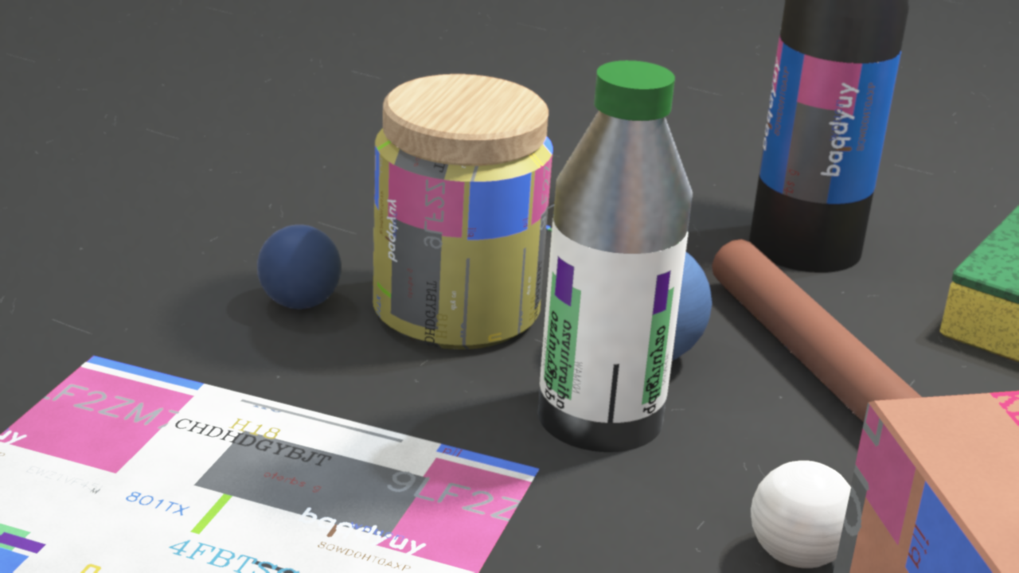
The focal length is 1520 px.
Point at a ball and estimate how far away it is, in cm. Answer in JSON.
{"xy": [299, 267], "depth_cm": 70.0}
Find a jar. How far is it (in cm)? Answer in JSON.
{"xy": [460, 210], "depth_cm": 66.0}
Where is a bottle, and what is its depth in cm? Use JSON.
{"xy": [615, 267], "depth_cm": 59.3}
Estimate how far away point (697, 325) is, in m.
0.675
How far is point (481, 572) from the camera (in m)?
0.563
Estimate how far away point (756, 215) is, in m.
0.800
